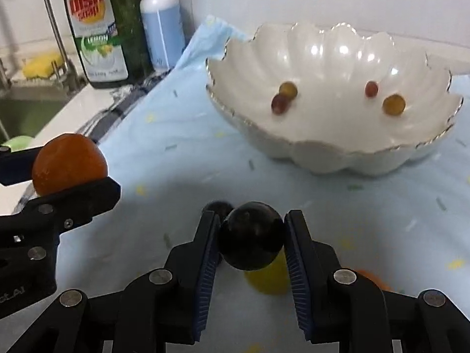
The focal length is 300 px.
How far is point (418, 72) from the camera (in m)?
0.339
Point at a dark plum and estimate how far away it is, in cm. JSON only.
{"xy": [252, 234], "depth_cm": 10.6}
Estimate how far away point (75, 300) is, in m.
0.060
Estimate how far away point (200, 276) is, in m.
0.078
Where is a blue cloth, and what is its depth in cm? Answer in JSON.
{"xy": [420, 217], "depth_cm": 23.4}
